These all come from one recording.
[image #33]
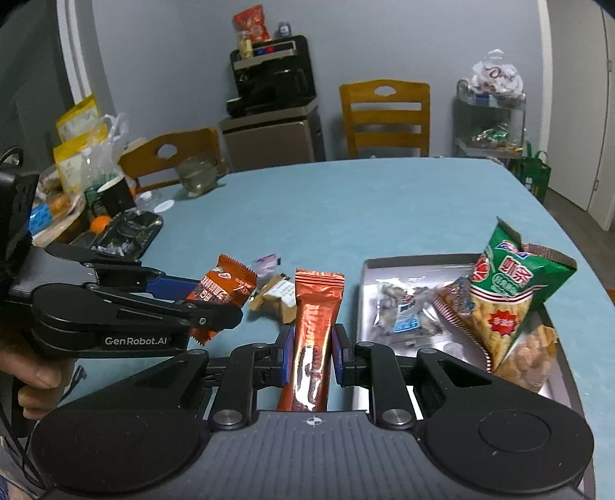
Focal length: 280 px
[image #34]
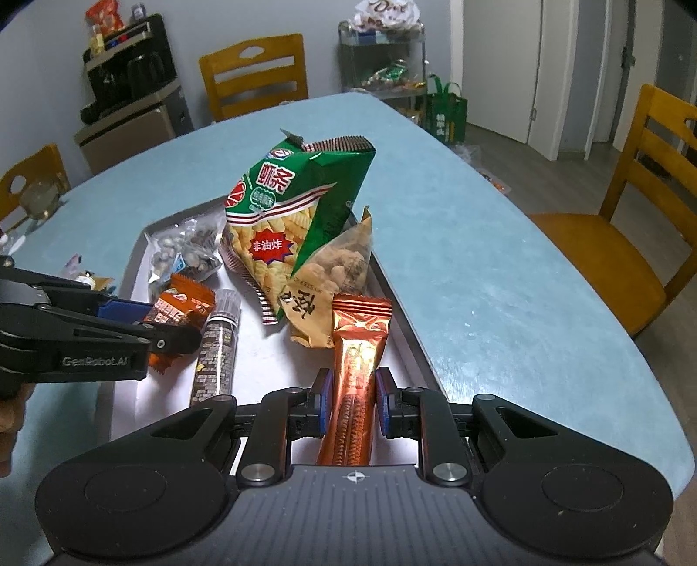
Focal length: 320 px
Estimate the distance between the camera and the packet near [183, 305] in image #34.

20.9 centimetres

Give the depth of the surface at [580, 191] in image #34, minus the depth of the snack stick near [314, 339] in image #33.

157.6 centimetres

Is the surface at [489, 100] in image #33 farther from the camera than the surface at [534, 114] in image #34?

no

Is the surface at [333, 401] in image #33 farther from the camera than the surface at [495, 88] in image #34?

no

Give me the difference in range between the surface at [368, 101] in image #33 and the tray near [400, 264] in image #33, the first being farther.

89.7 centimetres

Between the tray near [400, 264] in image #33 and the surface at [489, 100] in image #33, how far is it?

125.9 centimetres

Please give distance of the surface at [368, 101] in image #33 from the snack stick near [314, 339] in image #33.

140.0 centimetres

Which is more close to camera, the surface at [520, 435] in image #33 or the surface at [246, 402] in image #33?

the surface at [520, 435] in image #33

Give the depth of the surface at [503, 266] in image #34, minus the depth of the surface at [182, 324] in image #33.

10.0 centimetres

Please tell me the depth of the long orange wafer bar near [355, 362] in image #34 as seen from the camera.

14.0 centimetres

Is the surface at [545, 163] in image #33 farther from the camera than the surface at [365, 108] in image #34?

yes

